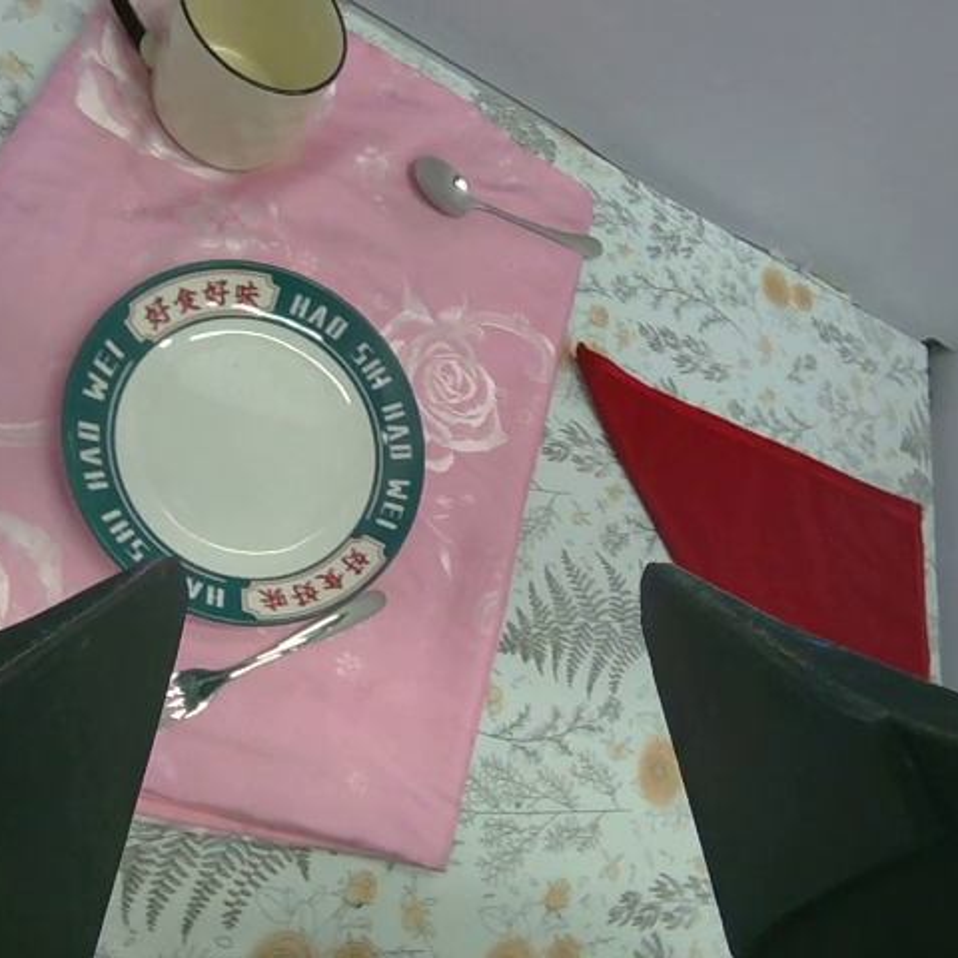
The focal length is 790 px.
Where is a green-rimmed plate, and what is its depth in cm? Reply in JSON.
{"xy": [244, 438], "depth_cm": 43.1}
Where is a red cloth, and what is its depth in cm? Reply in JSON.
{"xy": [803, 539], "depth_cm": 67.6}
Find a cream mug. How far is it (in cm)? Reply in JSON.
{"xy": [276, 54], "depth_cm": 43.1}
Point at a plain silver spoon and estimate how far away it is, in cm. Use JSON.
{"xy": [444, 188], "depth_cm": 52.3}
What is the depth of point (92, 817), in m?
0.110
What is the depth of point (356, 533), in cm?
44.9
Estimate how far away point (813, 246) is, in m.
0.729
